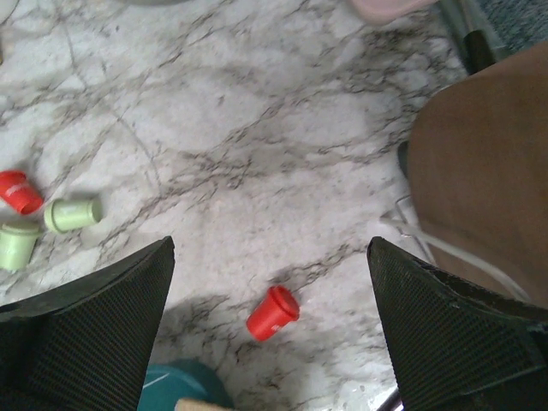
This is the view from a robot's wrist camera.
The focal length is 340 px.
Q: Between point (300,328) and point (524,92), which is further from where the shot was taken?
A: Point (300,328)
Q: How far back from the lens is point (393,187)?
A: 0.319 m
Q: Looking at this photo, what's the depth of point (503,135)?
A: 0.141 m
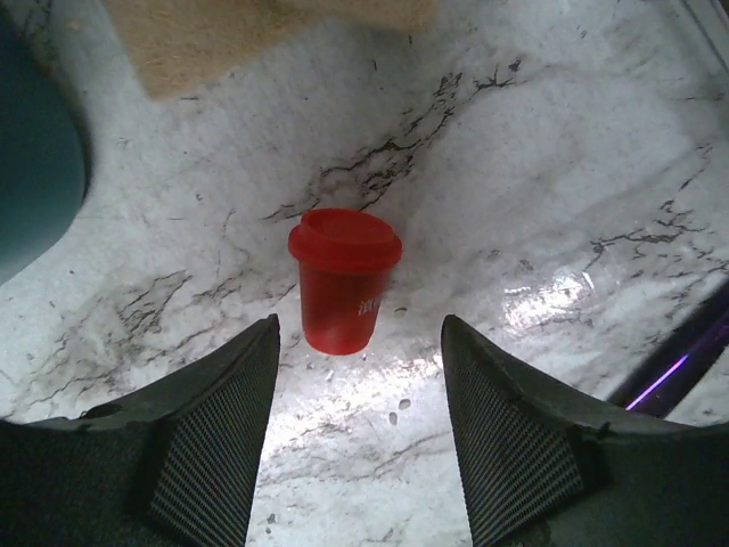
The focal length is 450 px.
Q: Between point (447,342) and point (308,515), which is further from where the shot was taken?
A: Point (308,515)
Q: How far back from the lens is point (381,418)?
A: 0.184 m
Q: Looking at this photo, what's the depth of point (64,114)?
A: 0.156 m
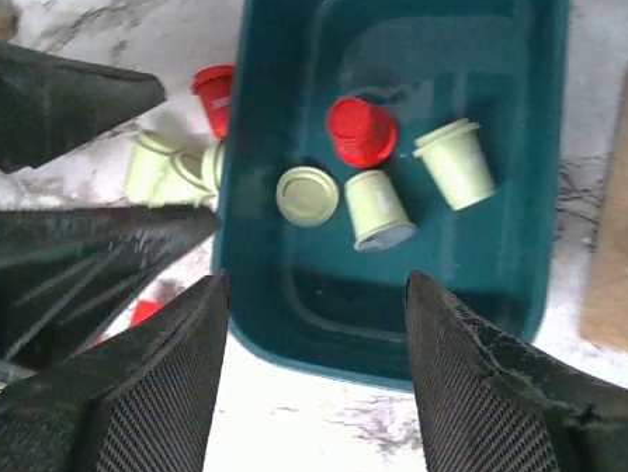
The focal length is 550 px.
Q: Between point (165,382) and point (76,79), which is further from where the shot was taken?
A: Point (76,79)
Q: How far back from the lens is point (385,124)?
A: 0.307 m
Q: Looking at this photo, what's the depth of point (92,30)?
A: 0.424 m
